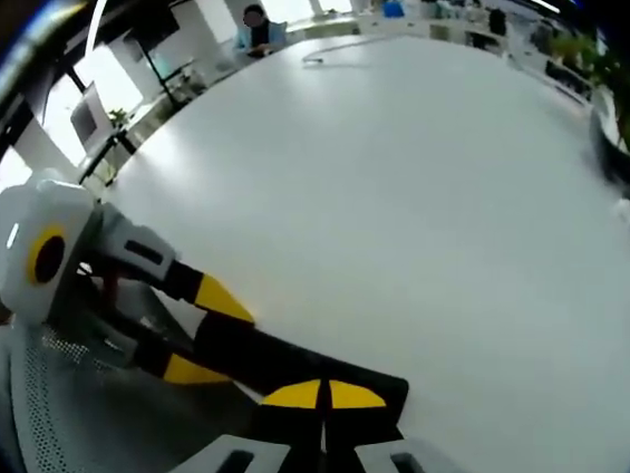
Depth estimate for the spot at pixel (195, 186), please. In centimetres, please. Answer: 28.4 centimeters
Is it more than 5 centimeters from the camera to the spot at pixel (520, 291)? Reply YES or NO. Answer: YES
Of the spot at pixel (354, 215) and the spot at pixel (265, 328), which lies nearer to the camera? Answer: the spot at pixel (265, 328)
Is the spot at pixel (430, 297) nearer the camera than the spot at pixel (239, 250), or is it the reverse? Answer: the spot at pixel (430, 297)
